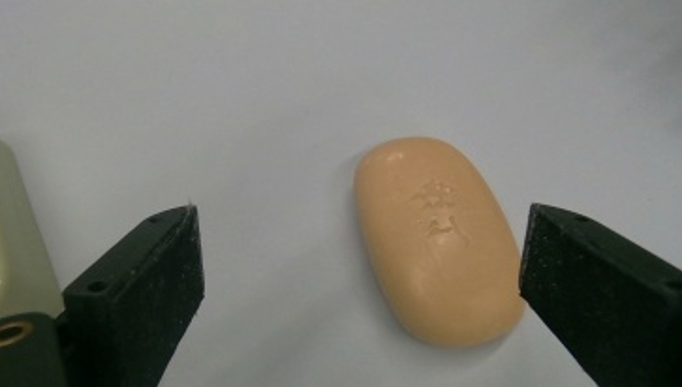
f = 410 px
> Please compare the surface at [346, 98] and the surface at [42, 198] and say which is nearer to the camera. Answer in a sentence.
Looking at the surface at [346, 98] and the surface at [42, 198], what sits nearer the lens is the surface at [42, 198].
> So how far away from us is the surface at [389, 183] in this picture? Answer in a sentence.
The scene depth at the surface at [389, 183] is 16.7 centimeters.
> How far away does the surface at [141, 156] sit from the point where this was shot? Answer in a sentence.
Along the camera's viewing axis, the surface at [141, 156] is 19.4 centimeters out.
> Q: distance between the surface at [346, 98] and the surface at [267, 262]? Answer in a sentence.
Measured point to point, the surface at [346, 98] and the surface at [267, 262] are 10.2 centimeters apart.
> How far does the surface at [267, 262] lie from the point of view of this shot? Answer in a sentence.
The image puts the surface at [267, 262] at a depth of 16.9 centimeters.
> How far does the camera sit from the surface at [611, 252]? Answer in a sentence.
The distance from the camera to the surface at [611, 252] is 7.5 centimeters.
> Tell me the distance from the camera to the surface at [138, 117]. Answer in a sentence.
The distance from the camera to the surface at [138, 117] comes out to 20.7 centimeters.
